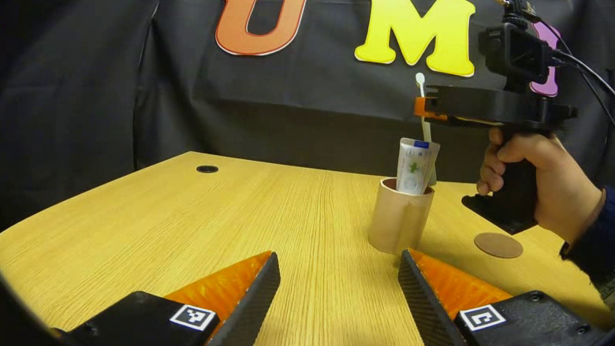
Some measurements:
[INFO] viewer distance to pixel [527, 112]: 0.118 metres
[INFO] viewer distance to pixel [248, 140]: 0.661 metres
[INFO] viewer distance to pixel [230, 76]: 0.619 metres
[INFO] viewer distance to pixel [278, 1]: 0.556 metres
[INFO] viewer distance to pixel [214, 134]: 0.668 metres
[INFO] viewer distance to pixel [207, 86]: 0.632 metres
